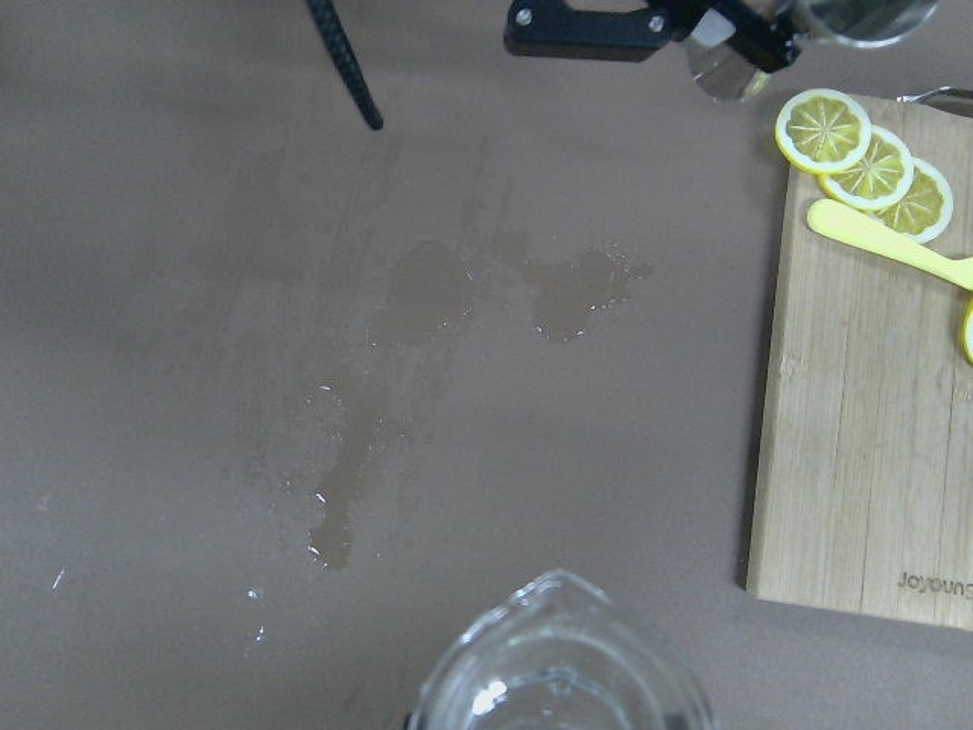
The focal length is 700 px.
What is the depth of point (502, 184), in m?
0.472
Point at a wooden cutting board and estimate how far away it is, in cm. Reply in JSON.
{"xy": [862, 513], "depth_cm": 42.9}
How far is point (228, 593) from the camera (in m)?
0.441
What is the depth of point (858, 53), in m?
0.481
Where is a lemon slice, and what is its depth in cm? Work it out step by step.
Pixel: (823, 130)
Edge pixels: (790, 98), (853, 162)
Size in pixels = √((853 - 790)² + (162 - 98)²) = 90 px
Real size ≈ 5.8 cm
Distance from the camera = focal length · real size / size in pixels = 700 · 5.8 / 90 = 45.1 cm
